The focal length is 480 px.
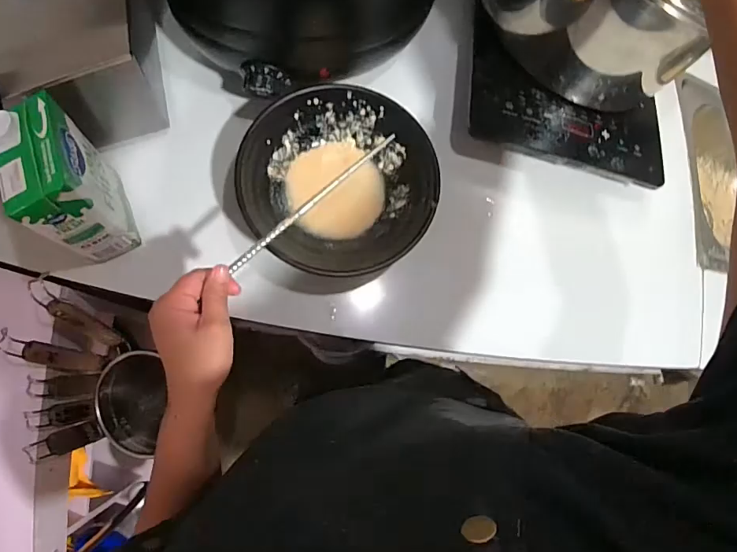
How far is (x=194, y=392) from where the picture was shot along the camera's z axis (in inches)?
13.41

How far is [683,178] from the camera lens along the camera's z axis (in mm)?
589

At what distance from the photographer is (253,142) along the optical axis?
0.436 m

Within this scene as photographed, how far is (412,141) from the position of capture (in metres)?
0.478

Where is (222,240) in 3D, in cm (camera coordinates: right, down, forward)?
(-15.2, -3.5, 48.9)

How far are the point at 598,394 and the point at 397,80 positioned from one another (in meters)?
1.264

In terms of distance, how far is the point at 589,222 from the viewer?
0.562 metres

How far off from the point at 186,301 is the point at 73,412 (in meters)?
0.271

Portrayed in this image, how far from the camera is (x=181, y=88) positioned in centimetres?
50.0

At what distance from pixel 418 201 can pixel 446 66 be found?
21.0 centimetres

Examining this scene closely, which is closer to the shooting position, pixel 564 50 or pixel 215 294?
pixel 215 294

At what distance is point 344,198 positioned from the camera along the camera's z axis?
0.491m

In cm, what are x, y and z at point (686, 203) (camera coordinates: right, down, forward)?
(45.9, -8.9, 57.8)

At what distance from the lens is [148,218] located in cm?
48.0

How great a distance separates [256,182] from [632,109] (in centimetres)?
46.8

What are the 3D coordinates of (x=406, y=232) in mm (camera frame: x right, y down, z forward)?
(37, -42, 461)

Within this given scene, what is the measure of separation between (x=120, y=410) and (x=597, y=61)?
0.749 meters

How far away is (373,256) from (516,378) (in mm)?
1054

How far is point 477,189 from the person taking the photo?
1.835 ft
